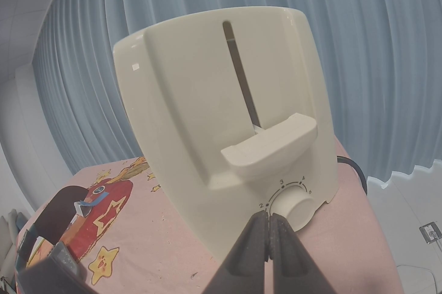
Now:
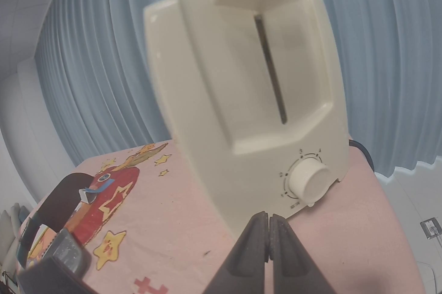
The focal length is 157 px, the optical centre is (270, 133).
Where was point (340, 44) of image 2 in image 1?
[334, 51]
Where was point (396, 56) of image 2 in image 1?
[390, 62]
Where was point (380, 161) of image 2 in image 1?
[377, 166]
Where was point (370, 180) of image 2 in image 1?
[360, 200]
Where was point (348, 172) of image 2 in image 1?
[337, 191]
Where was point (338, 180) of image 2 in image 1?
[326, 202]
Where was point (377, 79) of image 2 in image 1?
[372, 85]
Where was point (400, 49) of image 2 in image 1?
[394, 54]
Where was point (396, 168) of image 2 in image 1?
[393, 173]
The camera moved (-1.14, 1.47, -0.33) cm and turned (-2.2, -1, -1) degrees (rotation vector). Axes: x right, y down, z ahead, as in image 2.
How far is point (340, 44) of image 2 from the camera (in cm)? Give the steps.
Match in image 1: (334, 51)
Lens distortion: too large to triangulate
Estimated depth ≈ 67.7 cm
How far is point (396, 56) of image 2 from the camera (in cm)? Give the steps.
Match in image 1: (390, 62)
Lens distortion: too large to triangulate
Estimated depth ≈ 63.2 cm
